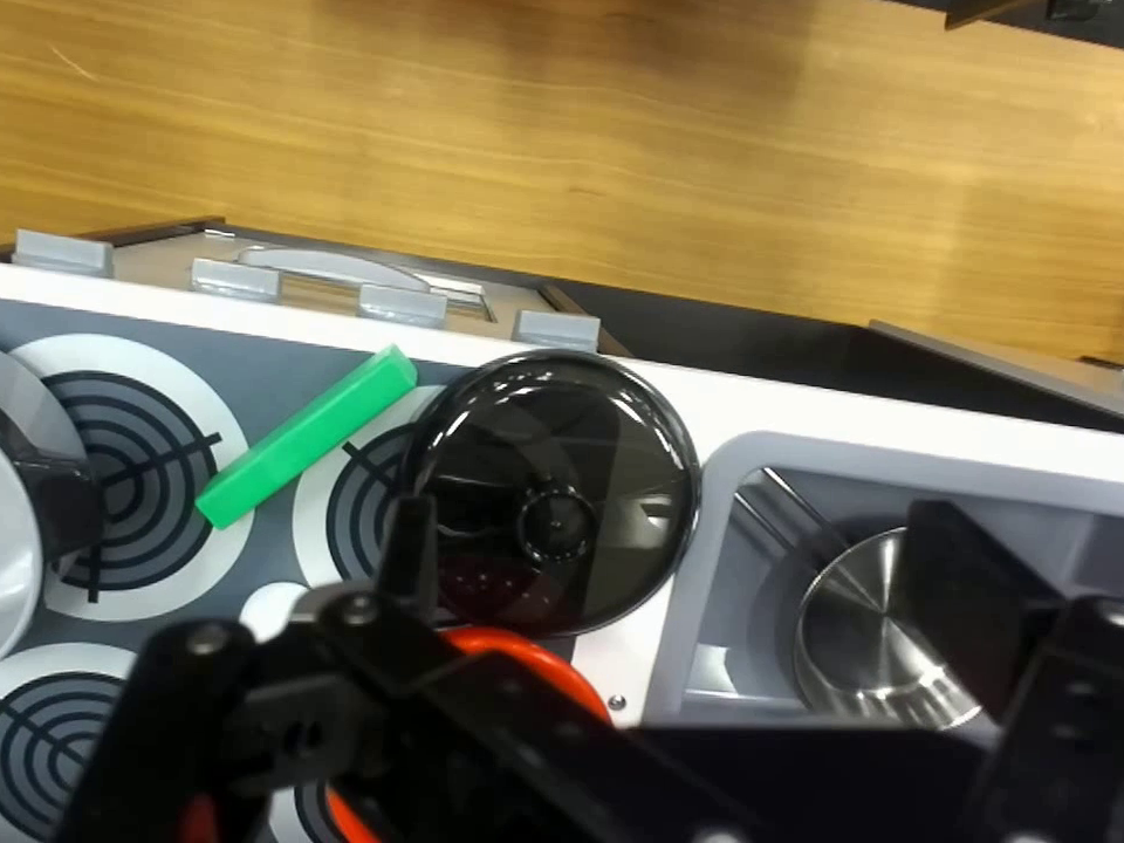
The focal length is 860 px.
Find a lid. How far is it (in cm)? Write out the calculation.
Location: (552, 460)
Opposite edges: (512, 356), (599, 624)
Apparent span = √((599 − 512)² + (624 − 356)²) = 282 px
True span ≈ 11.7 cm
Depth = focal length × true span ÷ apparent span = 860 × 11.7 ÷ 282 = 35.7 cm
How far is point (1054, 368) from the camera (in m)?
0.642
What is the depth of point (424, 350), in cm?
33.2
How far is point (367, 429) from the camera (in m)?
0.341
